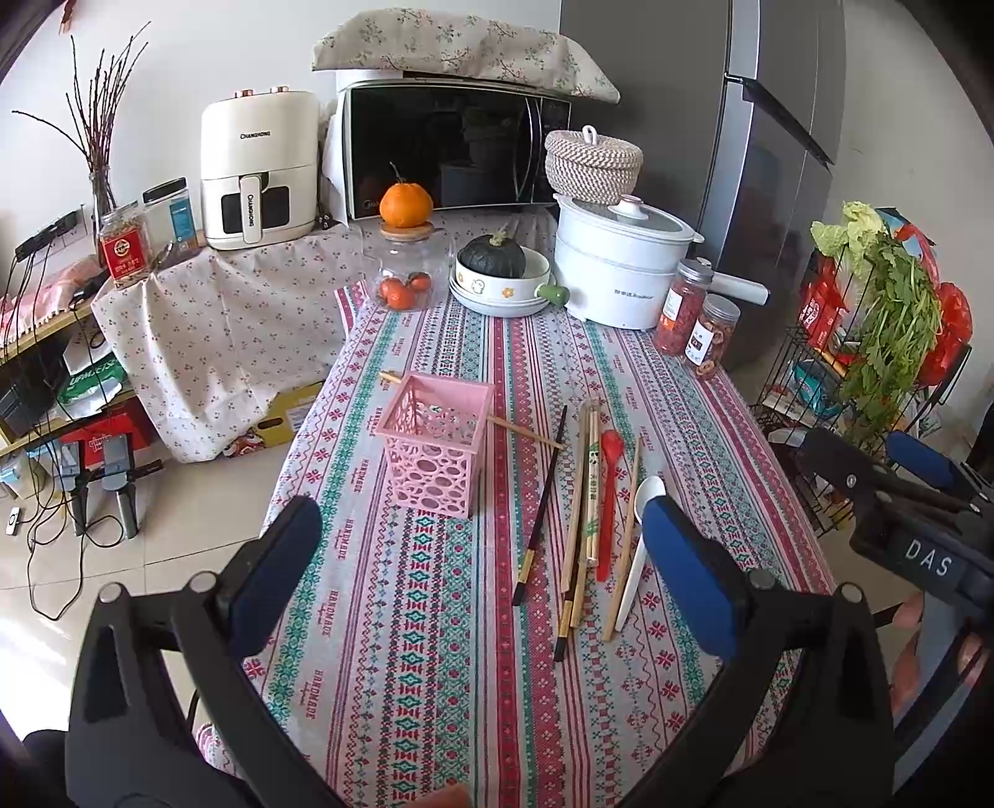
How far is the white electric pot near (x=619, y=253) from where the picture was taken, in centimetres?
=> 49.7 centimetres
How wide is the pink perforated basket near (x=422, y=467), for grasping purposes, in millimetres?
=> 77 millimetres
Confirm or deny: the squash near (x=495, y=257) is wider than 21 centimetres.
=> No
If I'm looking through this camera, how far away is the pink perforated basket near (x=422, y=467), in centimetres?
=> 28.9 centimetres
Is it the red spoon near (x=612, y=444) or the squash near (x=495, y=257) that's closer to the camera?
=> The red spoon
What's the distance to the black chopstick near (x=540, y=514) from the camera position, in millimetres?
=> 331 millimetres
